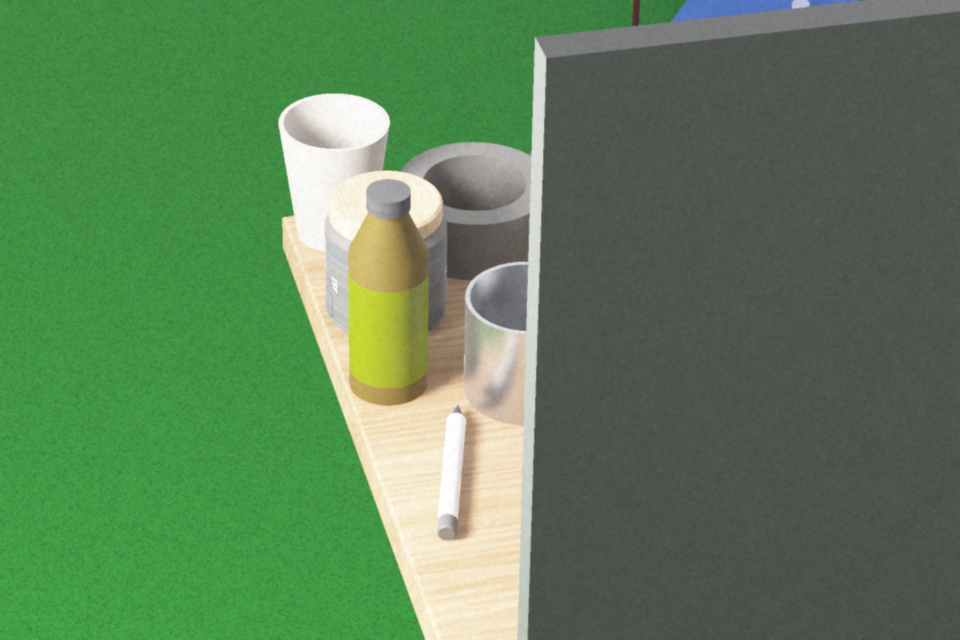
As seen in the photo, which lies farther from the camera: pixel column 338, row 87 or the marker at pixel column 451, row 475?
Pixel column 338, row 87 is further.
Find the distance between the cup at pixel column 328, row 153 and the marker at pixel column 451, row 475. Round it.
Roughly 0.3 m in a straight line.
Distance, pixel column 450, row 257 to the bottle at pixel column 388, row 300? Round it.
Straight line: 0.2 m.
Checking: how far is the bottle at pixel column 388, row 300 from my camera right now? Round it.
The camera is 2.2 m from the bottle at pixel column 388, row 300.
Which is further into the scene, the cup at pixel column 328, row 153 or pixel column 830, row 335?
It would be the cup at pixel column 328, row 153.
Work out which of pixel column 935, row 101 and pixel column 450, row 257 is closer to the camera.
Pixel column 935, row 101, I think.
